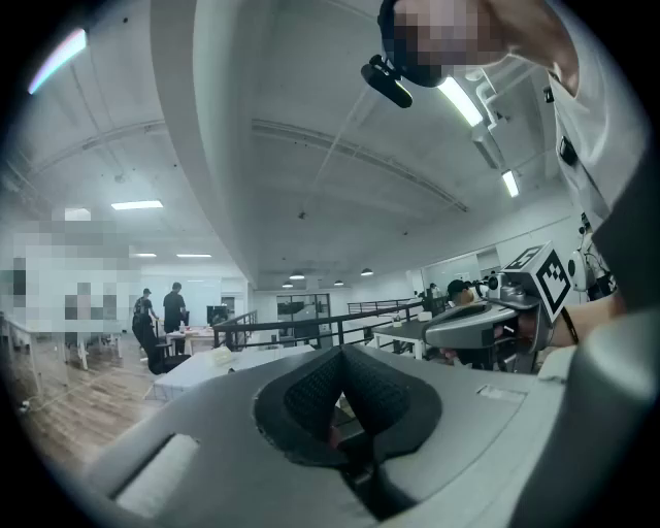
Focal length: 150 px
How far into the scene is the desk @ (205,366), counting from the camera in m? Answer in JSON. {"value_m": 0.86}
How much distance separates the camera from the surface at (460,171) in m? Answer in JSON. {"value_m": 2.32}
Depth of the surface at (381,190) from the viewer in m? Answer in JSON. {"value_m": 3.10}
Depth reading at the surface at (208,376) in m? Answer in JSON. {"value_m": 0.71}
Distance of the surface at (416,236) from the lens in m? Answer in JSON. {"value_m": 5.02}
